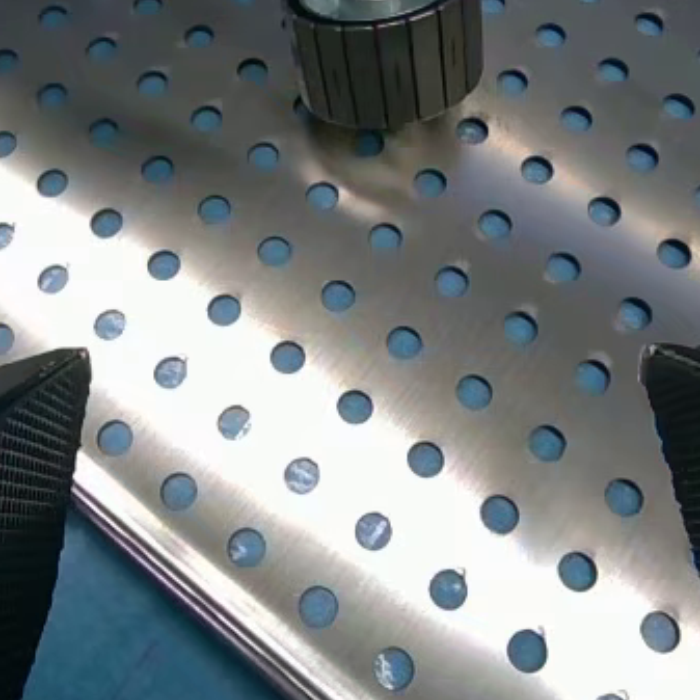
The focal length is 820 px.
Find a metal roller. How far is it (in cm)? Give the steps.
Location: (383, 15)
Edge pixels: (294, 42), (480, 26)
Apparent size = √((480 - 294)² + (42 - 26)²) = 187 px
Real size ≈ 4.0 cm
Depth = focal length × real size / apparent size = 820 × 4.0 / 187 = 17.5 cm
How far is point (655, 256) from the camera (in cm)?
17.9
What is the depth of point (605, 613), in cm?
14.9
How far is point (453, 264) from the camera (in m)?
0.181
